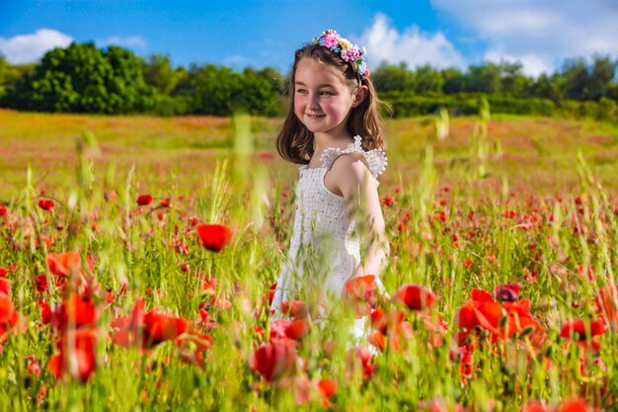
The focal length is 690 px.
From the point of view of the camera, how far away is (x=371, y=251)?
2463 mm

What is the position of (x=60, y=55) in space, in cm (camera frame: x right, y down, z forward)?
(-2190, -1324, 6097)

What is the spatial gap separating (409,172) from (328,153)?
9.92m

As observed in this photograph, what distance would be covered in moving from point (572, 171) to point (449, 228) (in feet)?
39.8

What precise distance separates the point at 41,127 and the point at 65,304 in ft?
120

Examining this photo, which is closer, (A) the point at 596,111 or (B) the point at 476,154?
(B) the point at 476,154

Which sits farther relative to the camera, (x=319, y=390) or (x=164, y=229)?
(x=164, y=229)

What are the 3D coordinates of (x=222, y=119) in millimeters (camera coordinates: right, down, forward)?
(-5327, -5357, 42625)

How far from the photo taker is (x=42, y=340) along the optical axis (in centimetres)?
180

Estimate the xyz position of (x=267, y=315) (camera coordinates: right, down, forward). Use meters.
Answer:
(-0.09, 0.23, 1.45)

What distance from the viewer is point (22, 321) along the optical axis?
1433 mm

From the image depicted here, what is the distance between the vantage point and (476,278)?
2.90 m

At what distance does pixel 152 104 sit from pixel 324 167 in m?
60.8

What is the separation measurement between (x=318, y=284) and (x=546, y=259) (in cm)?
103

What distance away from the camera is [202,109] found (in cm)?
6100

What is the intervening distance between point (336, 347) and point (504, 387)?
0.34 metres

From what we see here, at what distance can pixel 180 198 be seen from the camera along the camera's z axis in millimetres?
6125

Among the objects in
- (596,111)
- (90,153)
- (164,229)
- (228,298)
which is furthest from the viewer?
(596,111)

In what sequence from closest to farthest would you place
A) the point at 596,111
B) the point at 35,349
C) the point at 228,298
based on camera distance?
the point at 228,298 < the point at 35,349 < the point at 596,111

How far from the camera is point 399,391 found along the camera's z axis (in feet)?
4.18

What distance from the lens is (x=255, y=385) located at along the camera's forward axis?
48.0 inches

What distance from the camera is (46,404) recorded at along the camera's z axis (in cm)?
156

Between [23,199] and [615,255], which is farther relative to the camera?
[615,255]
